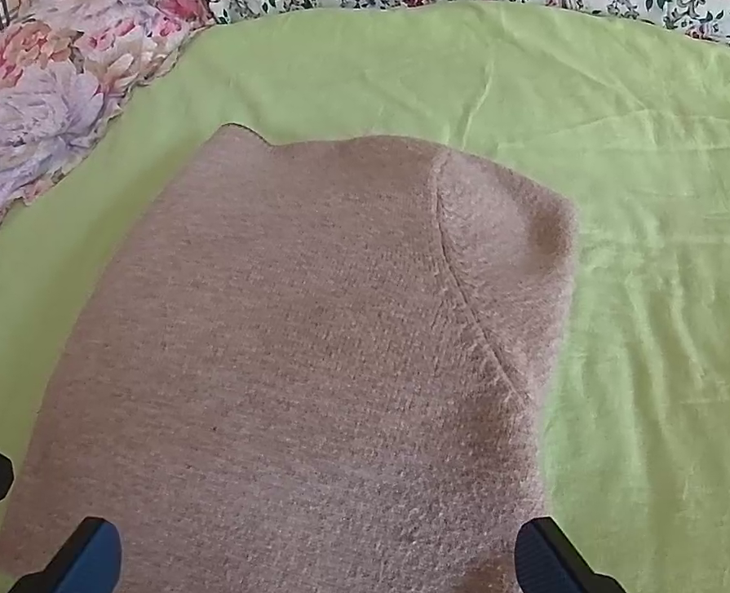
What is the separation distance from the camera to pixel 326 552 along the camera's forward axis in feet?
0.503

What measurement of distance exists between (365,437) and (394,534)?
3.6 cm

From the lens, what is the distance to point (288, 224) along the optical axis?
245 mm

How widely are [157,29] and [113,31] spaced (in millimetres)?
59

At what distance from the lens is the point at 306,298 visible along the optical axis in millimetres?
206

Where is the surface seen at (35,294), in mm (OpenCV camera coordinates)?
(-259, -12, 340)

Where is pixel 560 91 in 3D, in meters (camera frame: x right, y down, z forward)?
(0.159, -0.170, 0.365)

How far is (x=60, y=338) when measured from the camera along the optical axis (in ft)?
0.974

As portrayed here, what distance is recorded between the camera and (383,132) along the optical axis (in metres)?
0.383

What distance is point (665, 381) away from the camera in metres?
0.213

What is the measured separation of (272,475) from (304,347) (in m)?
0.051

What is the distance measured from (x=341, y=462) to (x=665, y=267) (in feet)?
0.745

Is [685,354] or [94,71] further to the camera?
[94,71]

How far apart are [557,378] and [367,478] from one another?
0.366 feet

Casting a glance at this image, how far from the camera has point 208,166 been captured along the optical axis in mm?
306

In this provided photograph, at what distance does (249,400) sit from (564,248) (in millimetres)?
159

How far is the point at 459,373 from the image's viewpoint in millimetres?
177

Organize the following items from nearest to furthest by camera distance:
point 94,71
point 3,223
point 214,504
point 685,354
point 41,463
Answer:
point 214,504 → point 41,463 → point 685,354 → point 3,223 → point 94,71

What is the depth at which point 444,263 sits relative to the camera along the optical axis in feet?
0.704

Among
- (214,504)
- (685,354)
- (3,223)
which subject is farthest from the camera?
(3,223)

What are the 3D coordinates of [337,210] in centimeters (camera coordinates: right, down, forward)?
(-1.3, -4.4, 25.2)

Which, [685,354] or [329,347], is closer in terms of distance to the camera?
[329,347]

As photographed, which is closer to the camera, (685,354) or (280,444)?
(280,444)
